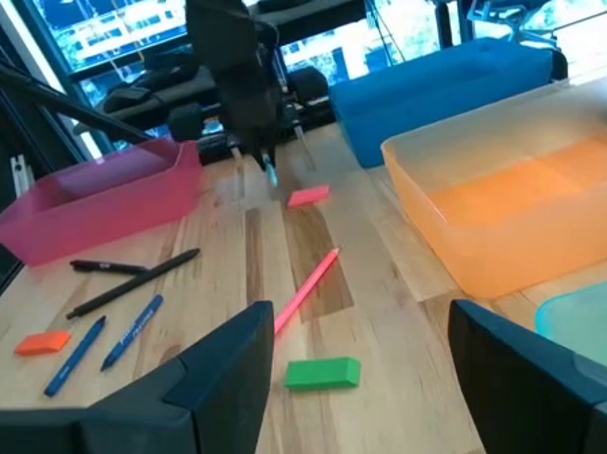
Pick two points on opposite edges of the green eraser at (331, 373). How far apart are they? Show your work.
True size ≈ 5.0 cm
Edge pixels: (286, 377), (360, 371)
Size in the image = sqrt((360 - 286)^2 + (377 - 371)^2) = 74 px
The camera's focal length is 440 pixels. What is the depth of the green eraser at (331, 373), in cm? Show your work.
Distance = focal length * true size / size in the image = 440 * 5.0 / 74 = 29.7 cm
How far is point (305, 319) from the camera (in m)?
0.34
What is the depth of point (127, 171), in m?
0.69
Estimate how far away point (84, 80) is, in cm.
345.0
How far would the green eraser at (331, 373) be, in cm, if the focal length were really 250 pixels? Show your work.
Distance = focal length * true size / size in the image = 250 * 5.0 / 74 = 16.9 cm
